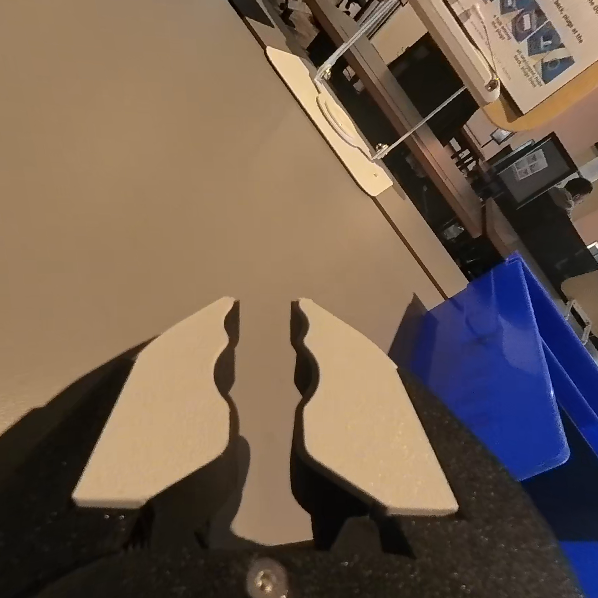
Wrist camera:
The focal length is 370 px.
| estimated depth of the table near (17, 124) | 0.161 metres |
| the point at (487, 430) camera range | 0.186 metres |
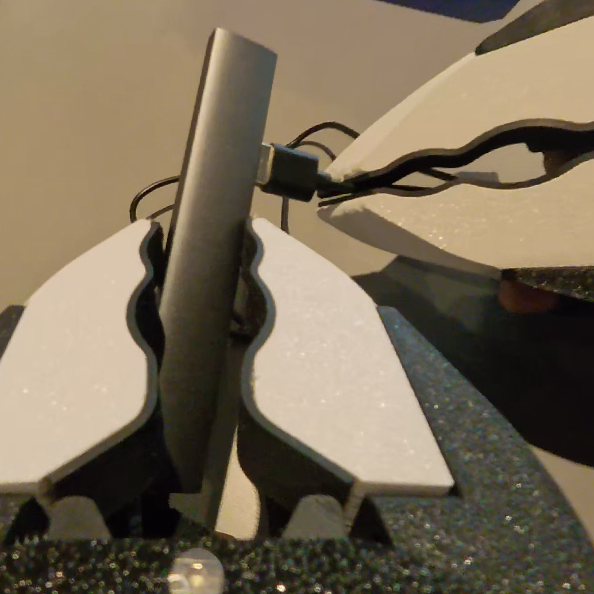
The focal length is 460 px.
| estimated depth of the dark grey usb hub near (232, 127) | 0.127 metres |
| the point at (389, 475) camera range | 0.071 metres |
